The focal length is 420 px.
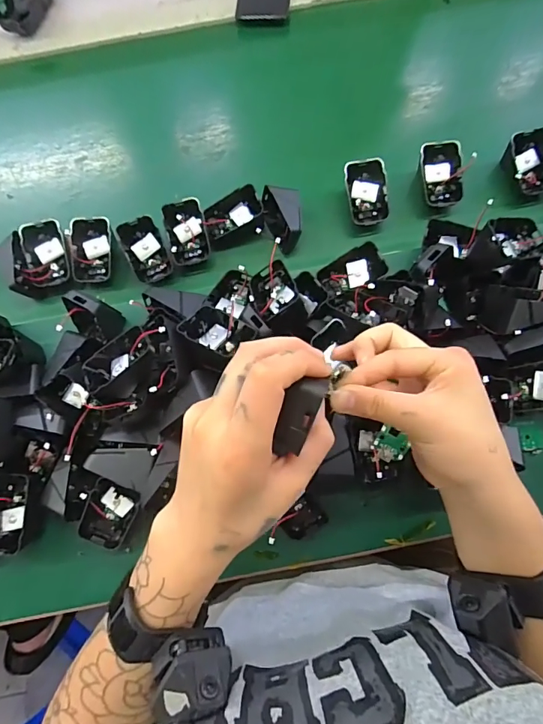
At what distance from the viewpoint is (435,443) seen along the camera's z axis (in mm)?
245

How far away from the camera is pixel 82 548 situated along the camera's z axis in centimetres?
40.3

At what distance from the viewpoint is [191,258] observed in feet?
1.550

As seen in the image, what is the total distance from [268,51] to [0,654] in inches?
45.78

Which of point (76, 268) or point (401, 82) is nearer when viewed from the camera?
point (76, 268)

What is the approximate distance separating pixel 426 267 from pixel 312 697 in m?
0.339

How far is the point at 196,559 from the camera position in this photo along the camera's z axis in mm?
235

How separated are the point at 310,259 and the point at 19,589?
0.446 m

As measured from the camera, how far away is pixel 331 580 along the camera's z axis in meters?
0.412

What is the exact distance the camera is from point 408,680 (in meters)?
0.215

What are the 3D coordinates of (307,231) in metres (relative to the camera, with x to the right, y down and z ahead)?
(0.044, -0.158, 0.506)

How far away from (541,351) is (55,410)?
18.78 inches

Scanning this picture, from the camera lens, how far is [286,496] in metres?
0.233

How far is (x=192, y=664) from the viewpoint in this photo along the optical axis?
233 millimetres

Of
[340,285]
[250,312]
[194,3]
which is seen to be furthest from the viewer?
[194,3]

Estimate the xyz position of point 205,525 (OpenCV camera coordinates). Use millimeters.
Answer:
(-36, 89, 228)

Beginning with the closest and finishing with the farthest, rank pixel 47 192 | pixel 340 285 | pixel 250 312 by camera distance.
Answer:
pixel 250 312, pixel 340 285, pixel 47 192

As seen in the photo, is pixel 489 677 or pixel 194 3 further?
pixel 194 3

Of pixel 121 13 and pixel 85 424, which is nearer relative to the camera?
pixel 85 424

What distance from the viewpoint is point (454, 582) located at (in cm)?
27.1

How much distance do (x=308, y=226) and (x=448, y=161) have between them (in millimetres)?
173

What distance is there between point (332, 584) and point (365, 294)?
0.935 ft

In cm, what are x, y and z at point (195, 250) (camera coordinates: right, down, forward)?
(-8.7, -12.7, 47.3)
